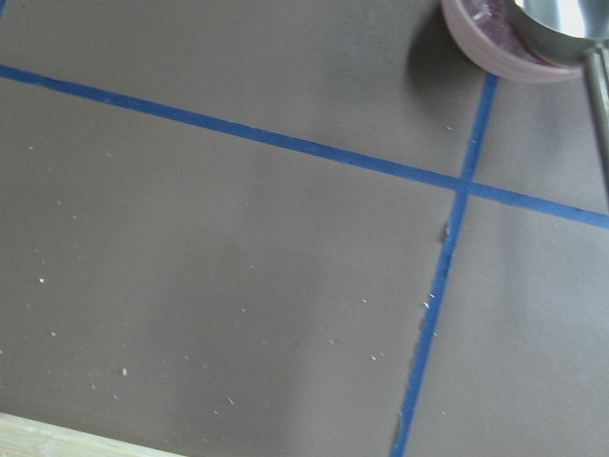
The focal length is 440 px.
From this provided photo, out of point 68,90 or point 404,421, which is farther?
point 68,90

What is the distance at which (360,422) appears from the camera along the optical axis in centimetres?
33.0

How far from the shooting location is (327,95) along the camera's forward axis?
352 mm

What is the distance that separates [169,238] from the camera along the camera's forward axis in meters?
0.35

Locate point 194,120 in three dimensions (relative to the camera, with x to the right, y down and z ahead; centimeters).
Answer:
(-8.9, -8.5, 35.2)

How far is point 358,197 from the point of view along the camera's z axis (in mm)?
345

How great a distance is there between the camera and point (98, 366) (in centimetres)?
33.8

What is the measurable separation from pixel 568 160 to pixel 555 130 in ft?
0.08

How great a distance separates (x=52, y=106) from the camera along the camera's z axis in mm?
357

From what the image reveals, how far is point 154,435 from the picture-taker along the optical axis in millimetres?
332

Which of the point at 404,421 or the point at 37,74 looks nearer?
the point at 404,421

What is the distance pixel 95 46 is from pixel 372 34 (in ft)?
0.74

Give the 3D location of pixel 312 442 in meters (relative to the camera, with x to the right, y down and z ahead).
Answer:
(0.005, 0.161, 0.330)

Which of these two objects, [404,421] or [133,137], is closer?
[404,421]

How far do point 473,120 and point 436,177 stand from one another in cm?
5.5

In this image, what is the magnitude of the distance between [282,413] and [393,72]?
279mm

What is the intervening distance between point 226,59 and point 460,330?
282 mm

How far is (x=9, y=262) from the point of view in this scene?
0.35 m

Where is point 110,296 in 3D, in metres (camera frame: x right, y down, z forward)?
(-0.152, 0.054, 0.343)

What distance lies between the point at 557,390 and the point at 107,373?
1.119 ft

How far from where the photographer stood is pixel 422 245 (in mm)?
341
